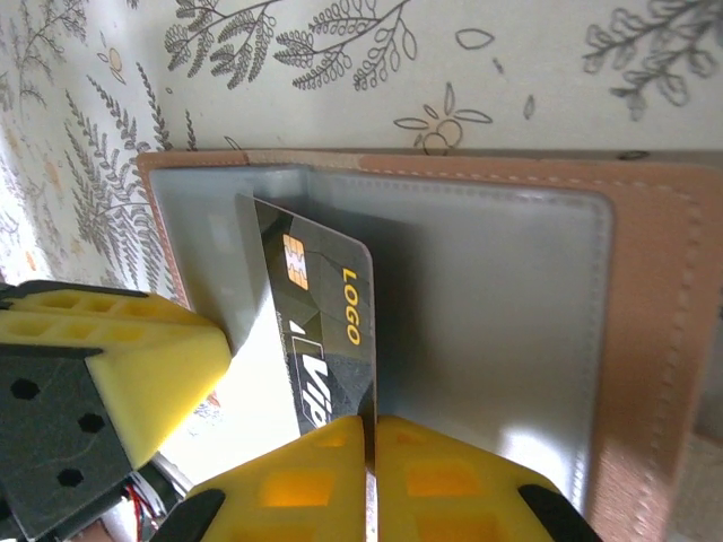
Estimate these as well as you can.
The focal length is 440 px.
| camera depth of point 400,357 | 103 millimetres |
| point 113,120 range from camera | 167 millimetres |
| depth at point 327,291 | 96 millimetres |
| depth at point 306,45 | 93 millimetres |
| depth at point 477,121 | 75 millimetres |
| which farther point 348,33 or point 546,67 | Point 348,33 |
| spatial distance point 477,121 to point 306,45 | 43 millimetres |
